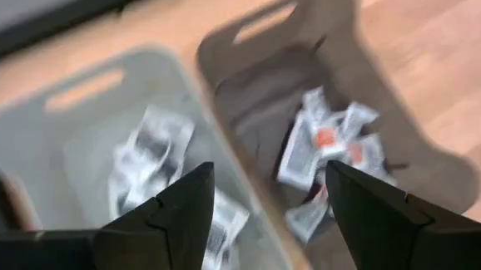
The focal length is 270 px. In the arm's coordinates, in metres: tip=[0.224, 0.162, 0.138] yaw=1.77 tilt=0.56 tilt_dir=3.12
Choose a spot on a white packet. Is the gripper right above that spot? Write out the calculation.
White packet: at (297, 167)
Where the gripper would land: (235, 173)
Error right in the picture ≈ 0.054 m
Error up in the picture ≈ 0.004 m
Picture right, in the arm's axes = (cos(yaw), sin(yaw)) = (cos(1.77), sin(1.77)) = (-0.198, 0.980)
Picture up, in the arm's axes = (-sin(yaw), cos(yaw)) = (-0.980, -0.198)
Move = error right × picture right + error up × picture up = 0.054 × (-0.198, 0.980) + 0.004 × (-0.980, -0.198) = (-0.015, 0.052) m
Target = tip + move = (0.224, 0.162) + (-0.015, 0.052) = (0.209, 0.214) m
Length of the move = √((-0.015)² + 0.052²) = 0.054 m
Lined up (within 0.02 m)? 0.054 ≥ 0.02, so no
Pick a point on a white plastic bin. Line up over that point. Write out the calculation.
White plastic bin: at (47, 145)
Where the gripper would land: (235, 173)
Error right in the picture ≈ -0.162 m
Error up in the picture ≈ 0.023 m
Picture right, in the arm's axes = (cos(yaw), sin(yaw)) = (cos(1.77), sin(1.77)) = (-0.198, 0.980)
Picture up, in the arm's axes = (-sin(yaw), cos(yaw)) = (-0.980, -0.198)
Move = error right × picture right + error up × picture up = -0.162 × (-0.198, 0.980) + 0.023 × (-0.980, -0.198) = (0.010, -0.163) m
Target = tip + move = (0.224, 0.162) + (0.010, -0.163) = (0.234, -0.001) m
Length of the move = √(0.010² + (-0.163)²) = 0.163 m
Already lined up (within 0.02 m)? 0.163 ≥ 0.02, so no
